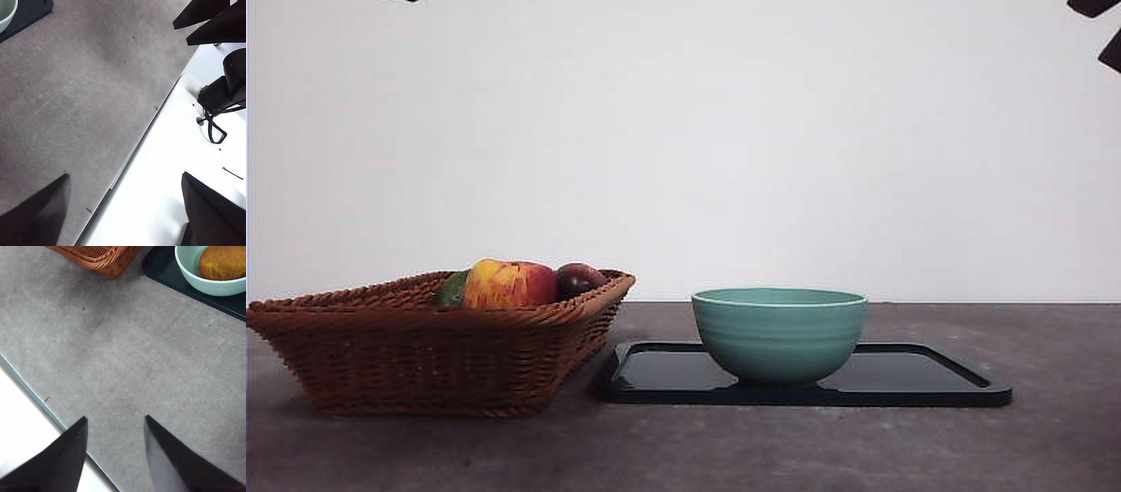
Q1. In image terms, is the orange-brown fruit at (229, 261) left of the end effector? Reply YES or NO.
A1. NO

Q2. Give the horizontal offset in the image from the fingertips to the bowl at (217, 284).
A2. Right by 11.1 centimetres

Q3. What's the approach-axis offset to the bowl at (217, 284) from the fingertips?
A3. 16.2 centimetres

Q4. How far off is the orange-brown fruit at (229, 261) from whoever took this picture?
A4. 26.9 centimetres

